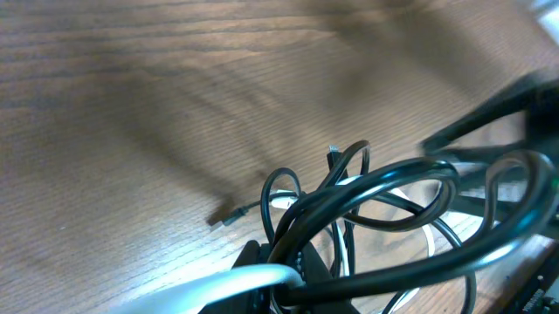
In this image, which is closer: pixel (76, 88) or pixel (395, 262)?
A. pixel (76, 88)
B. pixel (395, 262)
A
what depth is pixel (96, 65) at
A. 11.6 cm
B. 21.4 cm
B
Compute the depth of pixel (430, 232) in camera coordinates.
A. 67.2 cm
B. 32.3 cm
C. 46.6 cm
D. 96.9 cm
B
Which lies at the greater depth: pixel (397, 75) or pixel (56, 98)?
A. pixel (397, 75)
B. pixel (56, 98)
A
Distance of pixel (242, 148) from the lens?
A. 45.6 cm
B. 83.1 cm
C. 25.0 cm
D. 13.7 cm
C
